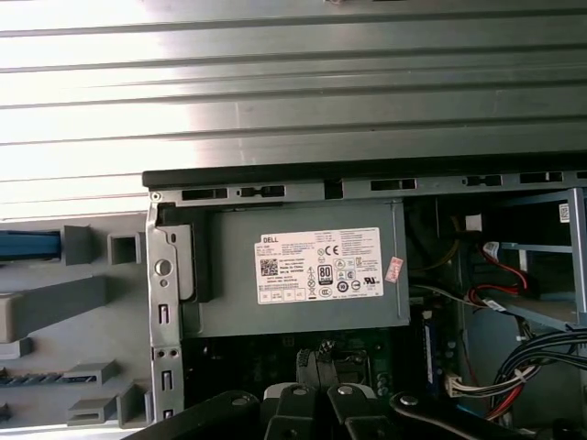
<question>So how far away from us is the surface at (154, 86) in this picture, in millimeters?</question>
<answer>381 mm</answer>
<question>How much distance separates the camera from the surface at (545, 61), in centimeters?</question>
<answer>39.0 cm</answer>
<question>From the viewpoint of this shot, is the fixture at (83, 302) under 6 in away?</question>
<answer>no</answer>
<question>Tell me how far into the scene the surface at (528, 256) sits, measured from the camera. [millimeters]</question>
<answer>344 mm</answer>
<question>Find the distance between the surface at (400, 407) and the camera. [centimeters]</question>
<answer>10.2 cm</answer>
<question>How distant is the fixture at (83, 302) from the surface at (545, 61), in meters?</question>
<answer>0.530 m</answer>
